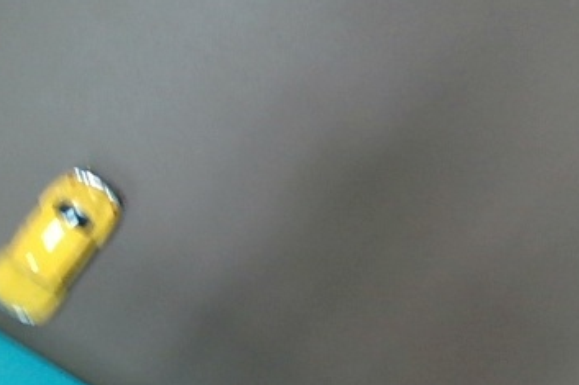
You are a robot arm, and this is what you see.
Input: Check whether the width of the car located at (53, 246) is under 10 cm. (yes/no)
Output: yes
Input: What's the range from the camera to the car located at (53, 246)?
Output: 35.7 cm
